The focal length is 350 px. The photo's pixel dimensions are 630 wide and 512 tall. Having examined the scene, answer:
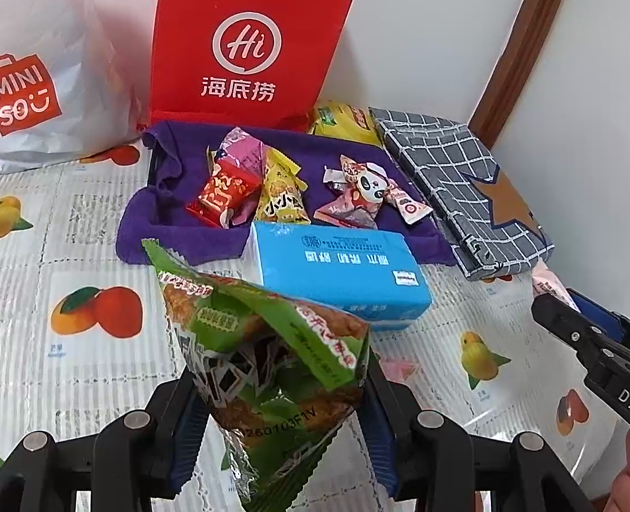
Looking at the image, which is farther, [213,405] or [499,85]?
[499,85]

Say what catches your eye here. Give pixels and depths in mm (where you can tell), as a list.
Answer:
- white plastic bag (12, 64): 223 mm
- green snack packet (265, 357): 78 mm
- purple cloth (168, 225)
- red paper bag (248, 35): 361 mm
- blue tissue box (340, 277): 285 mm

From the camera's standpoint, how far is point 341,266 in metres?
0.29

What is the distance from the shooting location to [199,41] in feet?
1.14

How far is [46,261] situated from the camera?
261mm

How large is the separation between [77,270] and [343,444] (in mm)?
273

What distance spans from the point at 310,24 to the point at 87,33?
0.859ft

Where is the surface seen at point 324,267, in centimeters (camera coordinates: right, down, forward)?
(0.8, 0.9, 28.4)

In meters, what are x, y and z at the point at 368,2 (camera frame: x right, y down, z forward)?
(0.100, -0.422, 0.475)

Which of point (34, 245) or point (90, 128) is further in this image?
point (90, 128)

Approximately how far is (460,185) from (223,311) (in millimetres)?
570

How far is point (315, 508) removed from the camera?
204mm

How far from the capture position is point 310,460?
0.276ft

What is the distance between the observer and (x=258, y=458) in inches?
3.01

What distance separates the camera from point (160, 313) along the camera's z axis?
0.897 feet

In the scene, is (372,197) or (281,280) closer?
(281,280)

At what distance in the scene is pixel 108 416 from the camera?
201 mm

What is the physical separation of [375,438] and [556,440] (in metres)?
0.39
